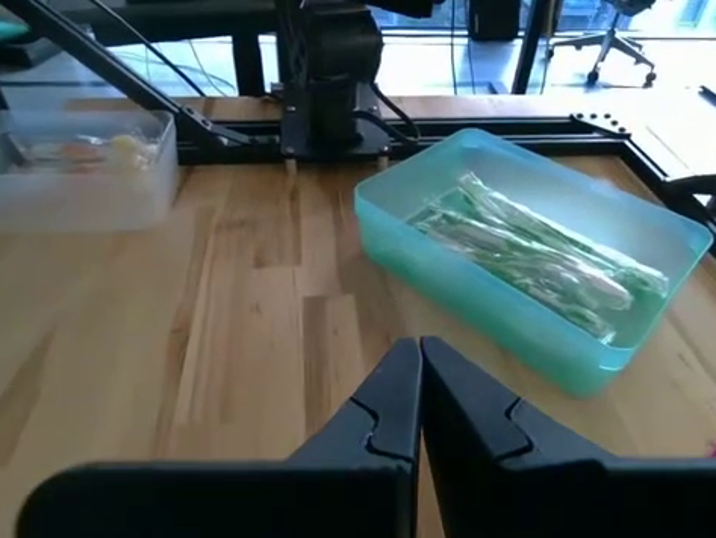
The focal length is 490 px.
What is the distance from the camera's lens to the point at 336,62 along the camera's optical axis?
0.502 m

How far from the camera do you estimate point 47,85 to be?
2573 mm

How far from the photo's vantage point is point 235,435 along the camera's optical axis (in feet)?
1.071

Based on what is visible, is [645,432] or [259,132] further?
[259,132]

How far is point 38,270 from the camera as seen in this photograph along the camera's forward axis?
437 mm

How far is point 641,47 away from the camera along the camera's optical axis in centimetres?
329.1

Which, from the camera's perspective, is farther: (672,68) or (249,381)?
(672,68)

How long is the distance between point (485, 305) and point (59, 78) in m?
2.995

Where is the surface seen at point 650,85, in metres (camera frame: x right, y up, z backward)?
(1.831, 1.148, -2.976)

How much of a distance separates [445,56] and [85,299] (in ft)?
10.375

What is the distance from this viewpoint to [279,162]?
57.8 centimetres

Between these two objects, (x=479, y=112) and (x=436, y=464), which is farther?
(x=479, y=112)

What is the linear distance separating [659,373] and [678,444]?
0.199ft

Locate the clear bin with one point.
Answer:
[56,165]

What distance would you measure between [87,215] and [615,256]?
490 mm

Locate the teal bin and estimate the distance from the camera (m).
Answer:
[536, 255], 0.407 m

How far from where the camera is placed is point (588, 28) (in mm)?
3267

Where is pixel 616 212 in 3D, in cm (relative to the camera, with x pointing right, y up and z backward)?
(23.9, 5.2, -44.2)

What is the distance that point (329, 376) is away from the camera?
362 mm
